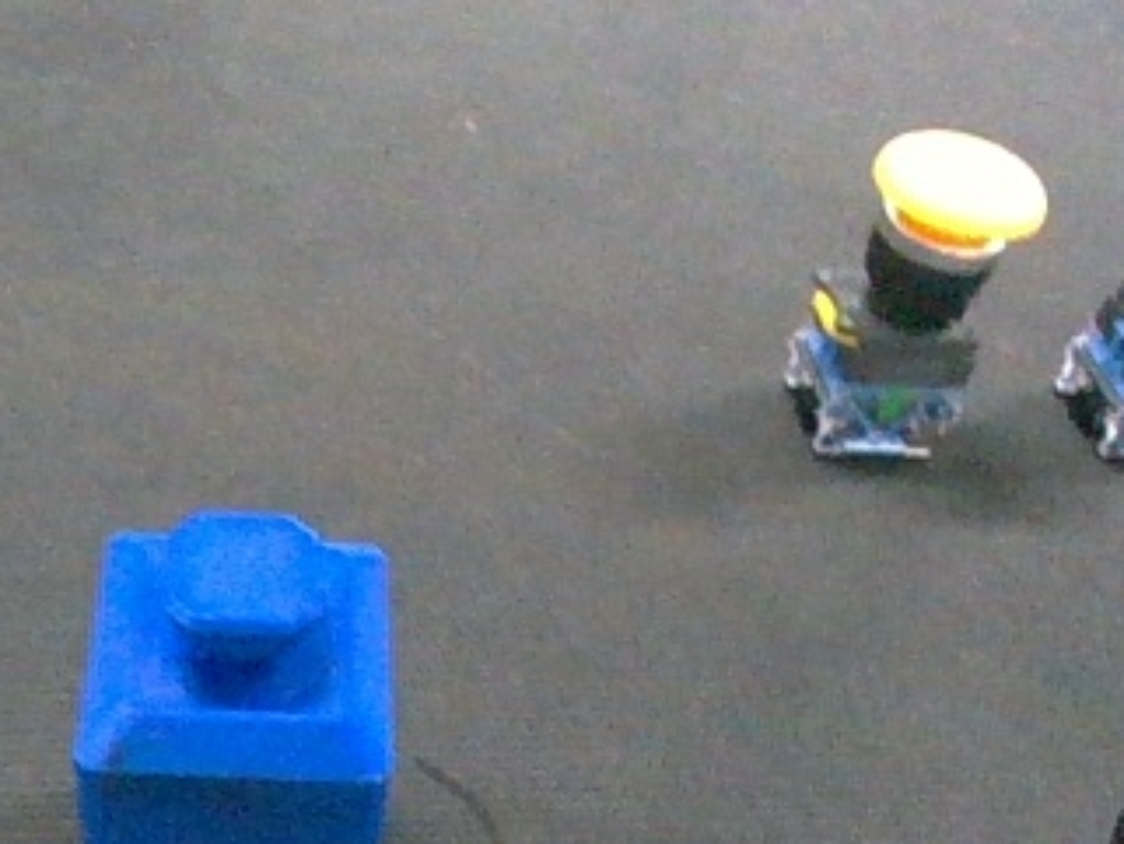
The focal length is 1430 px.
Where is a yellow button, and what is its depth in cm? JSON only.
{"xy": [964, 190], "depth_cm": 31.7}
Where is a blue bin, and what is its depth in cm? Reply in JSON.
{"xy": [239, 747], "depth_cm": 20.0}
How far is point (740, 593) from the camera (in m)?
0.328
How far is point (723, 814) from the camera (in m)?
0.285
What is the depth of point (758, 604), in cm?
32.7
